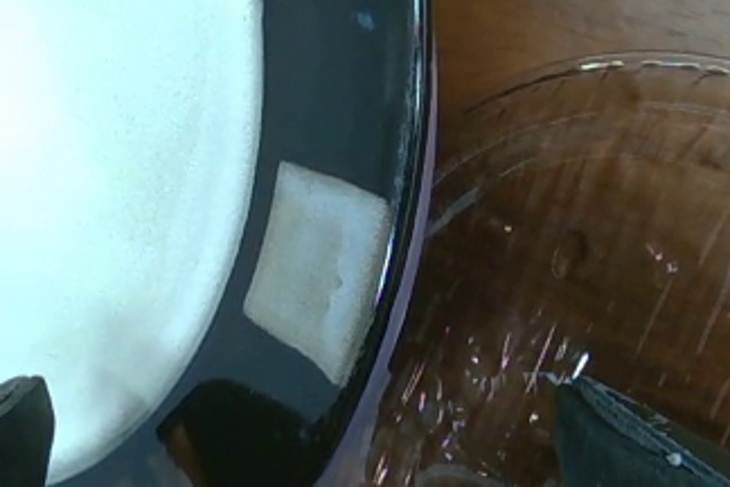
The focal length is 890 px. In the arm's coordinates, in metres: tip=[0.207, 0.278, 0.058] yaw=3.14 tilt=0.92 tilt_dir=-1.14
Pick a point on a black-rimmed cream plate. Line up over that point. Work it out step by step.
Black-rimmed cream plate: pixel (41, 37)
Where the gripper would land: (298, 396)
Gap right in the picture ~ -0.057 m
Gap up in the picture ~ 0.066 m
Picture right, in the arm's axes = (cos(yaw), sin(yaw)) = (cos(3.14), sin(3.14)) = (-1.000, 0.002)
Picture up, in the arm's axes = (-sin(yaw), cos(yaw)) = (-0.002, -1.000)
Move = gap right * picture right + gap up * picture up = -0.057 * (-1.000, 0.002) + 0.066 * (-0.002, -1.000) = (0.057, -0.066) m
New position = tip + move = (0.207, 0.278) + (0.057, -0.066) = (0.264, 0.212) m
Length of the move = sqrt(0.057**2 + (-0.066)**2) = 0.087 m
Lined up before moving (within 0.02 m)? 0.087 >= 0.02, so no
